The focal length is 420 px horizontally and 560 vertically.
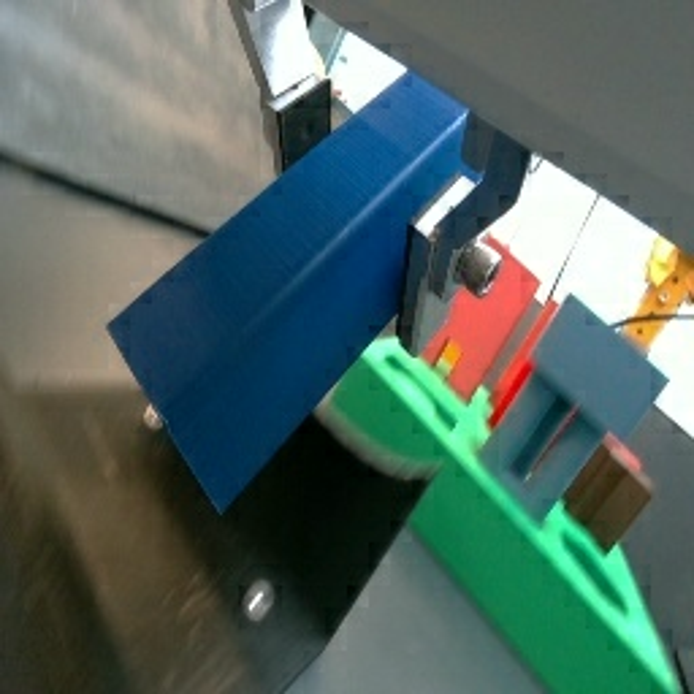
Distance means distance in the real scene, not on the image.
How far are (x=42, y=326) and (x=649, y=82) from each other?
22.8 cm

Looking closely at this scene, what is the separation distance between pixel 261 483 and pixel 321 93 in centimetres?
12.0

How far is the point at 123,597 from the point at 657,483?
0.53 metres

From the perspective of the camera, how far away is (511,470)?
0.28 meters

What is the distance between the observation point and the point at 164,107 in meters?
0.37

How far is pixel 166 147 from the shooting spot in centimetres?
36.8

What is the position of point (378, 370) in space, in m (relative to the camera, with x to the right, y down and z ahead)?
(0.026, 0.012, 0.284)

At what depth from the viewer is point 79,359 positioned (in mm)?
195

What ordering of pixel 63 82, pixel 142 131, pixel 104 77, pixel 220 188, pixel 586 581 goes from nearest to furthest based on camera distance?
pixel 586 581 < pixel 63 82 < pixel 104 77 < pixel 142 131 < pixel 220 188

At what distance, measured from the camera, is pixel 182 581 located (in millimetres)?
144

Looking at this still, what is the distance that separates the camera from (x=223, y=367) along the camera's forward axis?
0.09 metres

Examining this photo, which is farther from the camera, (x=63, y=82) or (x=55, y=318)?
(x=63, y=82)

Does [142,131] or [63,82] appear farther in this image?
[142,131]

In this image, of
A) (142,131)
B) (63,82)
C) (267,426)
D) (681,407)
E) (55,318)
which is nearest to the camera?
(267,426)

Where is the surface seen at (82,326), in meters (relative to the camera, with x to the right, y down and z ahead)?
(-0.130, -0.008, 0.212)

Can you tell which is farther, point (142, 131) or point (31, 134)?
point (142, 131)

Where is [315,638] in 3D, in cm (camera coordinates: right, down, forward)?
(-0.9, 8.5, 16.3)

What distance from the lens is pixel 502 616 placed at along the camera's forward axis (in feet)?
0.84

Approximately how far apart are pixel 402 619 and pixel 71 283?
0.727 ft

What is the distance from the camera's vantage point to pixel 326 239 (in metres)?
0.10

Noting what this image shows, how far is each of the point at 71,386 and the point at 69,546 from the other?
0.201ft

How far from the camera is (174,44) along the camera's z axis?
0.39m

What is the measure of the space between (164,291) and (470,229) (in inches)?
2.99
